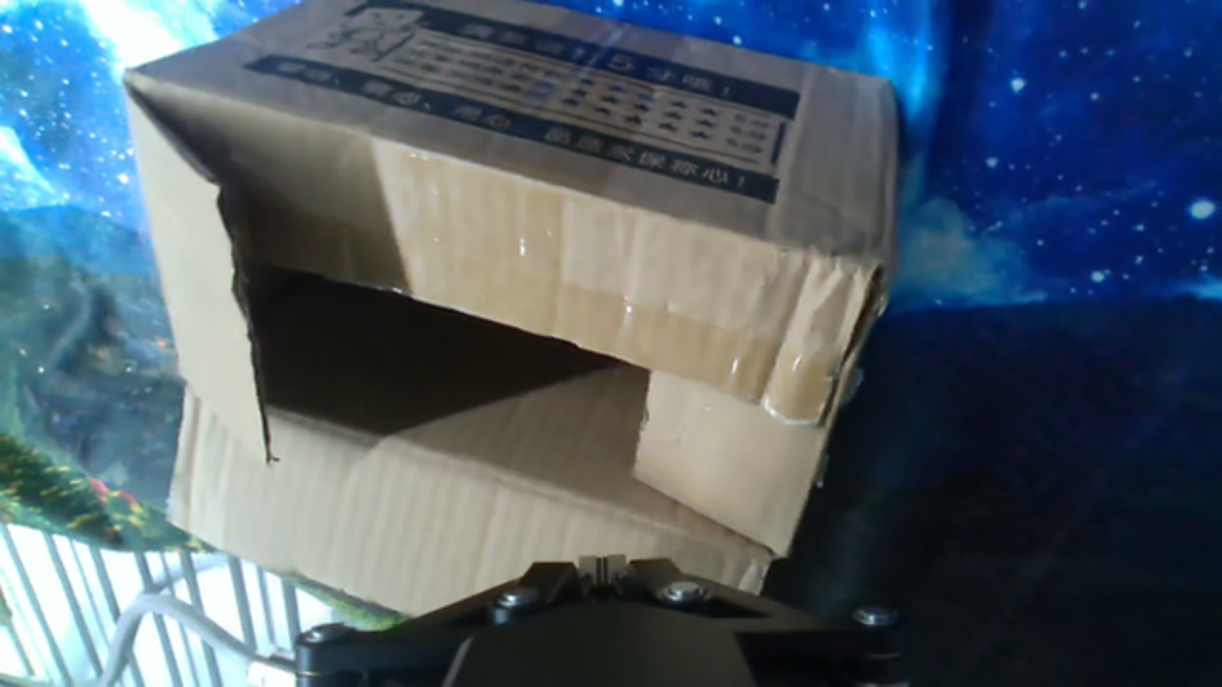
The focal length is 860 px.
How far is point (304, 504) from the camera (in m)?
0.293
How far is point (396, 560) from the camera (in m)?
0.293
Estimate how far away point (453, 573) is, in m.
0.291
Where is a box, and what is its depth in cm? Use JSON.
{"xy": [579, 174], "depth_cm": 22.2}
